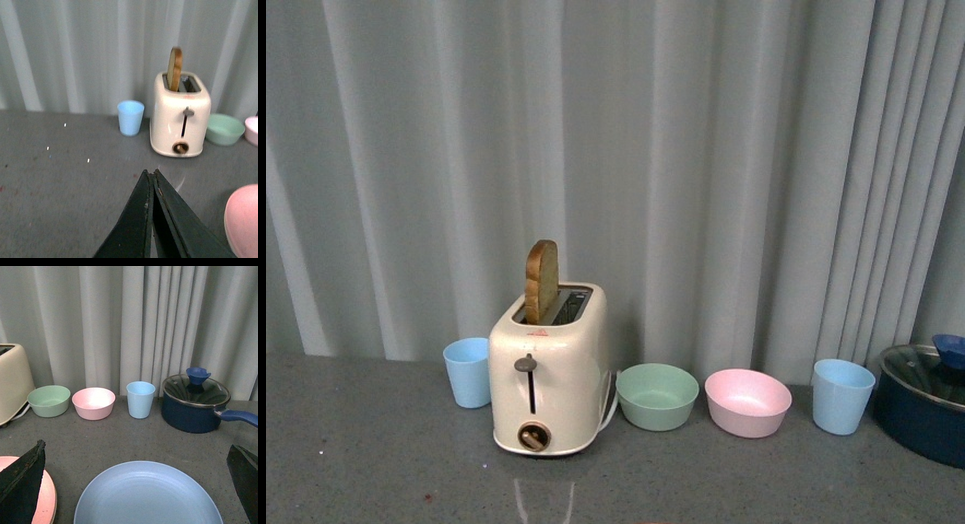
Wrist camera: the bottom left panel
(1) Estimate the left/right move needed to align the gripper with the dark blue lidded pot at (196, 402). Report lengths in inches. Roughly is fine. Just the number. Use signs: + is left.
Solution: -7
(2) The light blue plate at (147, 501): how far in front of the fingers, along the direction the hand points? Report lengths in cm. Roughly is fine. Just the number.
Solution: 16
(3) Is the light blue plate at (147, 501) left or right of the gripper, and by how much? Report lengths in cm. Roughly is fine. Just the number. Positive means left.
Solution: -4
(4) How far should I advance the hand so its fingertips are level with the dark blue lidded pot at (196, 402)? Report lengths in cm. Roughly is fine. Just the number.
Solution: 36
